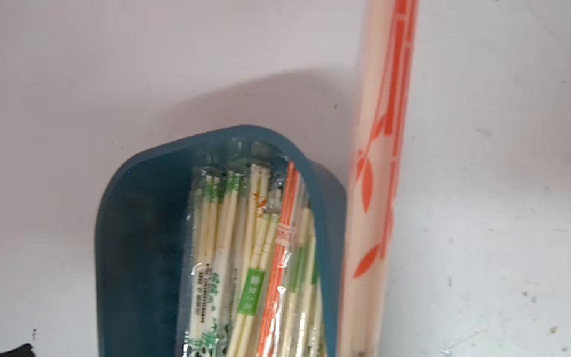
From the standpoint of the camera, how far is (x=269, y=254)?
0.871 ft

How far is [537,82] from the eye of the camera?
201 mm

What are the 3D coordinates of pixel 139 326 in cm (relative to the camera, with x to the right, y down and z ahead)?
(-9.4, 9.2, 29.2)

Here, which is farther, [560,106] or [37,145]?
[37,145]

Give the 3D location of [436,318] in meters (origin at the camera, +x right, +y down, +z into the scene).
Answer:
(0.084, 0.073, 0.219)

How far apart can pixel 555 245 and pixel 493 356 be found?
6.2 centimetres

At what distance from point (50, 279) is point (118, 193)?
0.19 m

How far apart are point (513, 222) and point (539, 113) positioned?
0.177 ft

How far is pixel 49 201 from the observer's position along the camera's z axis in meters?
0.42

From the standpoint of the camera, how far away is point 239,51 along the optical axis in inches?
12.29

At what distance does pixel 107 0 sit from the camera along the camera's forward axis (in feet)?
1.31

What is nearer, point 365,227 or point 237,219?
point 365,227

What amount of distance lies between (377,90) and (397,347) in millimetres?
187

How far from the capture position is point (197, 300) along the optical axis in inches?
11.37

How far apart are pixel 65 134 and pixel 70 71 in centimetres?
5.3

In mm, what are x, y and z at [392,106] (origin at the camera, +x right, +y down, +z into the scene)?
(22, -13, 82)

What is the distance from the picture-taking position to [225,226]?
0.932ft

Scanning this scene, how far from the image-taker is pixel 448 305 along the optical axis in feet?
0.71

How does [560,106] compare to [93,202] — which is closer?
[560,106]

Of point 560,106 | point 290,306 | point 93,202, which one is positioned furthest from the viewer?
point 93,202

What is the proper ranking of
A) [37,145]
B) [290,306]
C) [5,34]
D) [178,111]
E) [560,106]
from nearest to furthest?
[560,106] → [290,306] → [178,111] → [37,145] → [5,34]

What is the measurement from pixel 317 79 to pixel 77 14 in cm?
26.5

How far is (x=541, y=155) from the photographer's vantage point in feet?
0.65
